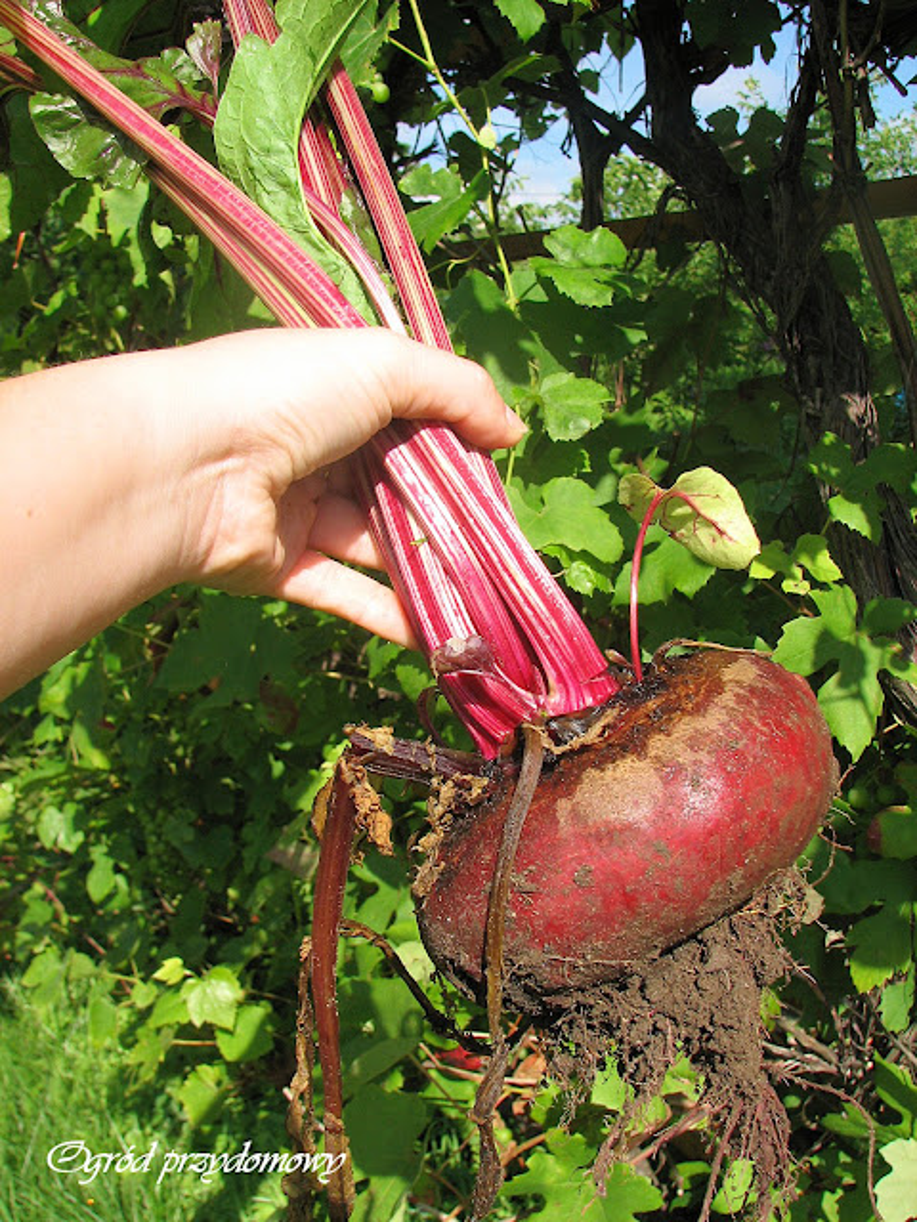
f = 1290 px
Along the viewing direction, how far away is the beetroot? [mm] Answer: 350 mm.
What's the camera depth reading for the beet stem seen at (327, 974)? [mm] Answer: 377 mm.
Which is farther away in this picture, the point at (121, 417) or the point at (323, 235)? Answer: The point at (323, 235).
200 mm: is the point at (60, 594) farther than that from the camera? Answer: Yes.
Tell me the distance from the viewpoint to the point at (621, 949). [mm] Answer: 361 mm.
